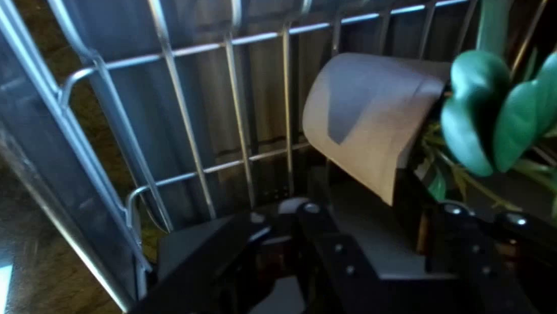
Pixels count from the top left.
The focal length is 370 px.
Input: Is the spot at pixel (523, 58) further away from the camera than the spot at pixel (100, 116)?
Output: yes
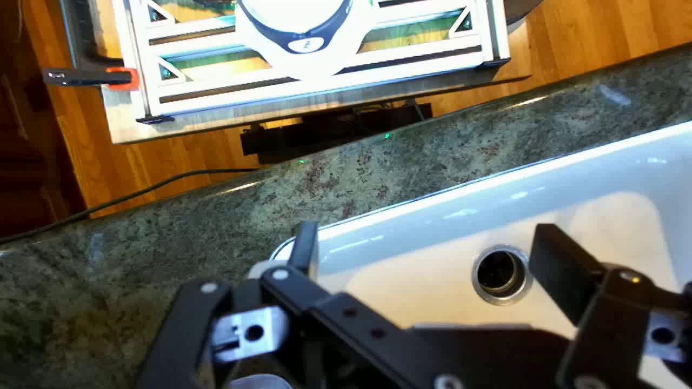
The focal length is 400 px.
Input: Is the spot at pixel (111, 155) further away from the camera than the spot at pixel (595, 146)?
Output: yes
